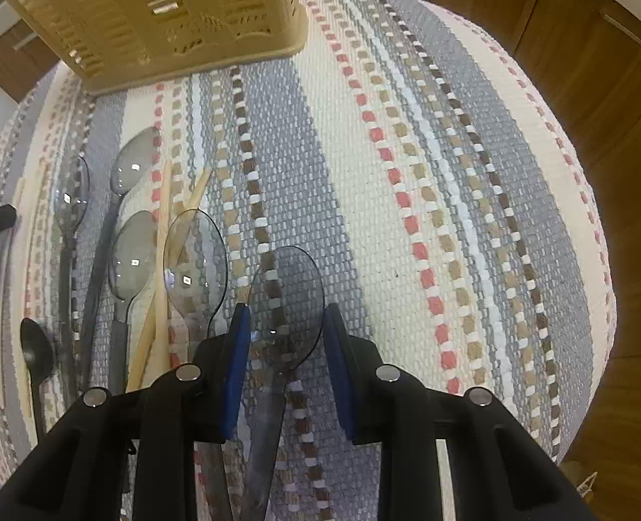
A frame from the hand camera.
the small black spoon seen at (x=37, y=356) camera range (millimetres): 121
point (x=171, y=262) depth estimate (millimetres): 144
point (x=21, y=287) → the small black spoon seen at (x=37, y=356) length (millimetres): 66
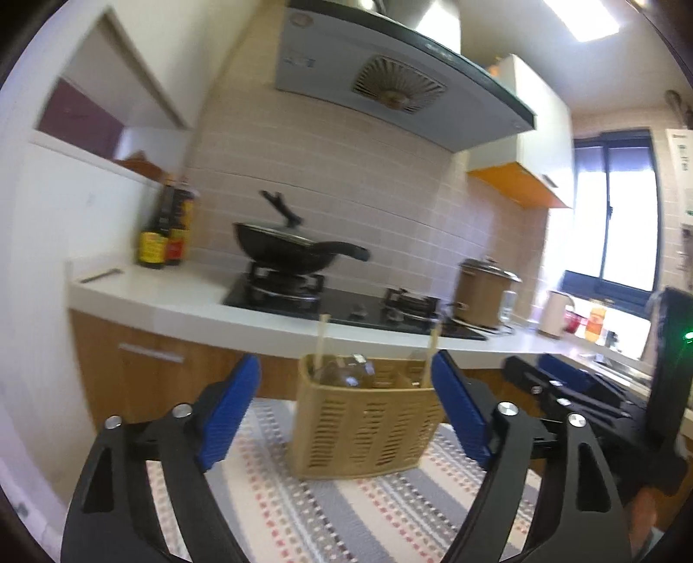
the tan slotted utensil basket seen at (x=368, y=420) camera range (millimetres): 254
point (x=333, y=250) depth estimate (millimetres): 539
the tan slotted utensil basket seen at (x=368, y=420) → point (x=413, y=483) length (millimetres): 137
